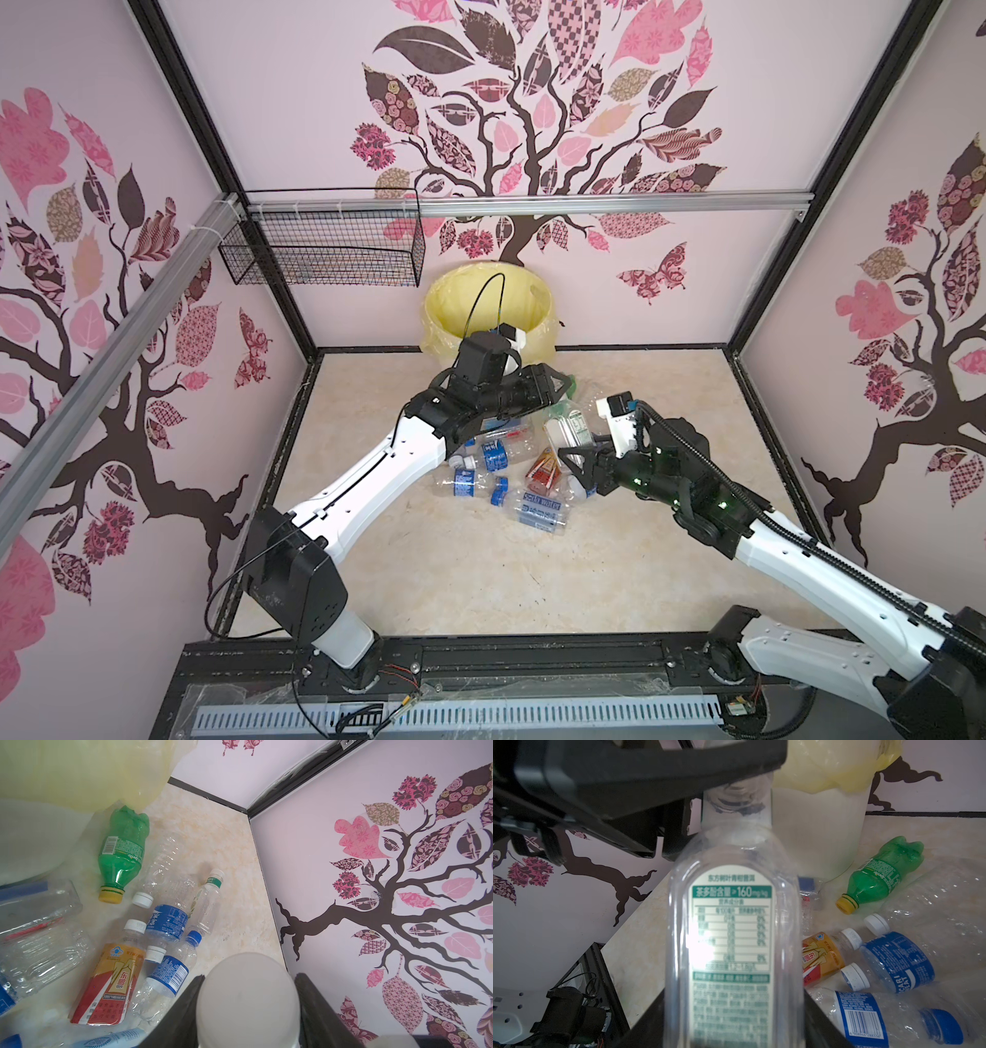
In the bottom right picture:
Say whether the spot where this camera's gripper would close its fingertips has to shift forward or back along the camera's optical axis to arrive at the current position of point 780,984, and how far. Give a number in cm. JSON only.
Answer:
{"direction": "back", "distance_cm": 3.4}

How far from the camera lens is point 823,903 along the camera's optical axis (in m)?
0.36

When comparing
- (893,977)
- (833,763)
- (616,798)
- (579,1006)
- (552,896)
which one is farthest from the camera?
(552,896)

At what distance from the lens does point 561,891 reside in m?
0.54

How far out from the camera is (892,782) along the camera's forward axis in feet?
1.34

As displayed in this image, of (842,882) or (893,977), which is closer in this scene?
(893,977)

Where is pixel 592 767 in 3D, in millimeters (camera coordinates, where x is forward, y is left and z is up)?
(52, 42, 33)

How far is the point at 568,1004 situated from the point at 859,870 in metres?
0.58

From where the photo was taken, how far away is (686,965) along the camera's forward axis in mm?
63

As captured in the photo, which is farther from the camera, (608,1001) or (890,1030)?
(608,1001)

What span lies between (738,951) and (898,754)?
1.084 ft

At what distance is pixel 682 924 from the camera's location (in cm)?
6.5

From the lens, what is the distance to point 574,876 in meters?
0.55

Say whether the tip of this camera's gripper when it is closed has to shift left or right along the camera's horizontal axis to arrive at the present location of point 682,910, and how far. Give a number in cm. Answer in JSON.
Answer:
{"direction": "left", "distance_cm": 1.8}

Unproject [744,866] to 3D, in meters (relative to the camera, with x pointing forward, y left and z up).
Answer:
(0.065, -0.004, 0.007)

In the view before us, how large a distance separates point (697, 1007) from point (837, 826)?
0.31 metres

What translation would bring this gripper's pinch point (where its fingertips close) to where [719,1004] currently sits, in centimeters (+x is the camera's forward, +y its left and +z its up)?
(-3.4, 0.3, 1.2)

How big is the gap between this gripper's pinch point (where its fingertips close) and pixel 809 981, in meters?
0.21

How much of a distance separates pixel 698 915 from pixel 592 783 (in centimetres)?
5.0

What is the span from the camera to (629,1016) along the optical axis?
0.40 meters

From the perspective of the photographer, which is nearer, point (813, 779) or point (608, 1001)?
point (813, 779)

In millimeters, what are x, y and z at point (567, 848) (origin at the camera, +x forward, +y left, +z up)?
(522, 497, 105)

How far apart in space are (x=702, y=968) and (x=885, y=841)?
48.6cm

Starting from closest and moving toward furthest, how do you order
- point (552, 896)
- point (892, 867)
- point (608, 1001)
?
point (892, 867)
point (608, 1001)
point (552, 896)

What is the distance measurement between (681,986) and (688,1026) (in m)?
0.01

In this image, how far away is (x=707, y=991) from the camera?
6.1 centimetres

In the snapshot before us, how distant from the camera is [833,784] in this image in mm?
213
